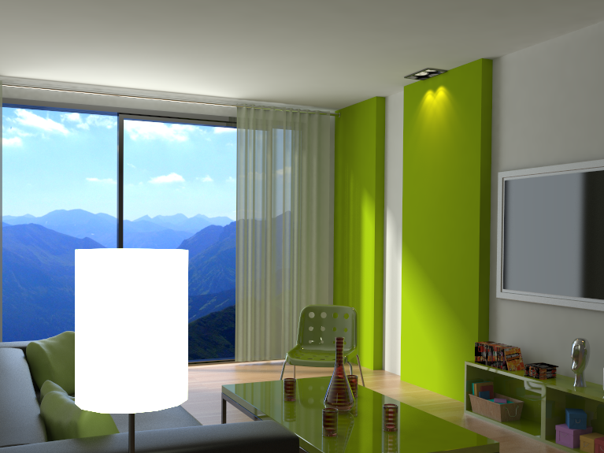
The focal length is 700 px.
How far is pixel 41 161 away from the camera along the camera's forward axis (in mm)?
12178

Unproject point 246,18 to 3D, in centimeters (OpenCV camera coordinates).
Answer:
(-35, -129, 440)

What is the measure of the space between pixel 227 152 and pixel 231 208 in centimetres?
104

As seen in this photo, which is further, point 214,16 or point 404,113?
point 404,113

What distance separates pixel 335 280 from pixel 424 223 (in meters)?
1.79

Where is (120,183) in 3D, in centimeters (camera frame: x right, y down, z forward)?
(-172, -40, 667)

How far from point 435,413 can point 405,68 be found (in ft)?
8.85

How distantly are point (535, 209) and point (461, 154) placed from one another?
2.92ft

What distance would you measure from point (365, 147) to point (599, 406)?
11.4 ft

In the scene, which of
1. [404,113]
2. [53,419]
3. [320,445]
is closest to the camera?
[53,419]

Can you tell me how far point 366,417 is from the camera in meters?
3.59

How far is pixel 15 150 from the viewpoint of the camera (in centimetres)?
1198

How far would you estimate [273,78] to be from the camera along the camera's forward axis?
6.04 m

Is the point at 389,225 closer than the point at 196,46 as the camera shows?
No

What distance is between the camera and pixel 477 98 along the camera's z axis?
530 cm

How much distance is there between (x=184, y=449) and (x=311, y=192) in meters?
5.29

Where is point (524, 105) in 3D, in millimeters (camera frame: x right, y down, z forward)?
(1582, -858, 4969)

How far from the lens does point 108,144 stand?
1265cm

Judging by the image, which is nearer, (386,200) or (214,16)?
(214,16)

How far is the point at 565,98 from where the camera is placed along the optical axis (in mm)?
4602

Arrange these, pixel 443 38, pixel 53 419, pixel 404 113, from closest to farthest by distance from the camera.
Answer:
pixel 53 419, pixel 443 38, pixel 404 113

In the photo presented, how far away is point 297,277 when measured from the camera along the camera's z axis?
23.6ft

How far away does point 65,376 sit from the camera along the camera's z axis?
3.93m
